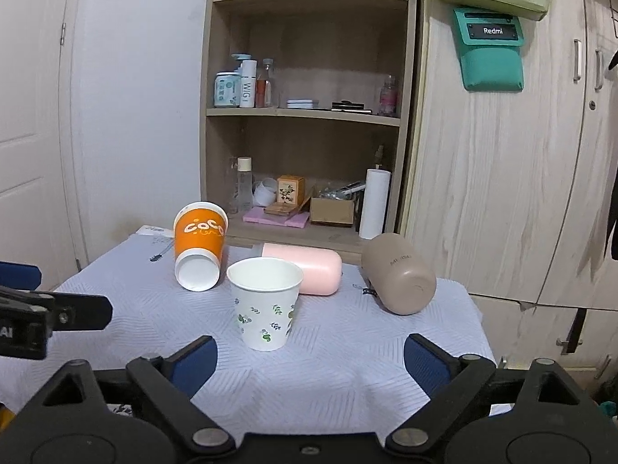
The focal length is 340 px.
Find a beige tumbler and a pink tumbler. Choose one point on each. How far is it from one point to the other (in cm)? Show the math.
Beige tumbler: pixel (403, 282), depth ≈ 39.5 cm
Pink tumbler: pixel (319, 265), depth ≈ 42.7 cm
Difference in the image plane ≈ 10.1 cm
Depth difference = 42.7 - 39.5 = 3.2 cm
Distance = √(difference in the image plane² + depth difference²) = √(10.1² + 3.2²) = 10.6 cm
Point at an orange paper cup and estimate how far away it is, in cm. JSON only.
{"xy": [201, 222], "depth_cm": 46.9}
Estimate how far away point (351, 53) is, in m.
0.858
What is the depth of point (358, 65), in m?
0.870
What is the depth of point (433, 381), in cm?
11.0
